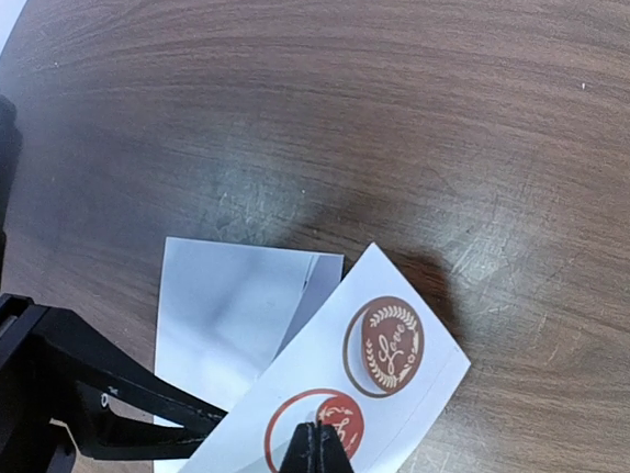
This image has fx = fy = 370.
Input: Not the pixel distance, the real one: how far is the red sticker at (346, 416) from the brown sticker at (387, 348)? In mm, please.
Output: 25
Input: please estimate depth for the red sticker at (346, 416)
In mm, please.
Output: 101
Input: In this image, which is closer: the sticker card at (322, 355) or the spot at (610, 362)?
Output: sticker card at (322, 355)
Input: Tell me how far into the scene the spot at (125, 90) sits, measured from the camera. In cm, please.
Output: 25.3
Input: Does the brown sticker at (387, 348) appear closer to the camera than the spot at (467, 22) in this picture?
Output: yes
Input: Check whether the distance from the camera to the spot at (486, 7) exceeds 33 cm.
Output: no
